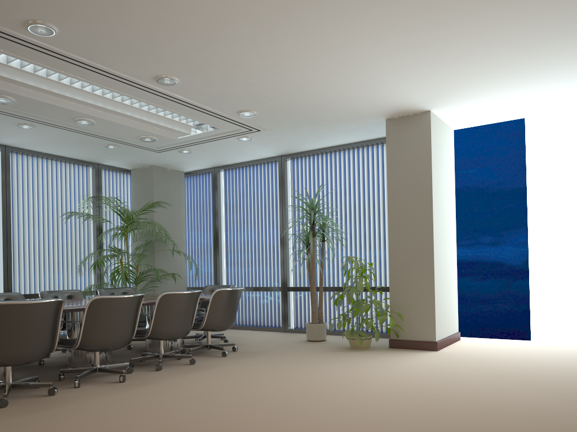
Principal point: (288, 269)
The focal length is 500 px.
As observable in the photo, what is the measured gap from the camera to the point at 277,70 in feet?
16.2

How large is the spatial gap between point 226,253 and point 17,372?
4572 mm

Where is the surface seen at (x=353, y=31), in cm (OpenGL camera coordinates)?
(54, 199, -415)

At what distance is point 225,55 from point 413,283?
11.7 feet

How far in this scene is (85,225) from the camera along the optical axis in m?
8.73

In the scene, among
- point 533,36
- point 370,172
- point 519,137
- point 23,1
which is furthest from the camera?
point 519,137

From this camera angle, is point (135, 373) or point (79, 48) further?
point (135, 373)

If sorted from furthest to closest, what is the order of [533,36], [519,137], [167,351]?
1. [519,137]
2. [167,351]
3. [533,36]

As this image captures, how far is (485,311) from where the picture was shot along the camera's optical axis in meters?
30.9

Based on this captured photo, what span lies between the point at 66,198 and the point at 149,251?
1.64m

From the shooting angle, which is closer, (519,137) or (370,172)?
(370,172)

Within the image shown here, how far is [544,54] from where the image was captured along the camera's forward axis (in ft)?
15.4

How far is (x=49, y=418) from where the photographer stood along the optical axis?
3.64 meters

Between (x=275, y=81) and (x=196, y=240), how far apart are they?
508cm

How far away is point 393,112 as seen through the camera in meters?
6.33

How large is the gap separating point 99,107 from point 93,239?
3.74 metres

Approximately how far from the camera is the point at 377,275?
7.72m

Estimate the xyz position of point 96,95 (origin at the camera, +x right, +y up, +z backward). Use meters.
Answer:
(-2.12, 1.92, -5.49)

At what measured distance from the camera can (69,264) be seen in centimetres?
844

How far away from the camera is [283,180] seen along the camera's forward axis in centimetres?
851

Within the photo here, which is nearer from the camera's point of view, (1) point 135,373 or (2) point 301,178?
(1) point 135,373

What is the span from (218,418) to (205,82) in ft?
11.4

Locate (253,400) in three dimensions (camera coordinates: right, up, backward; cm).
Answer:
(-29, -107, -405)
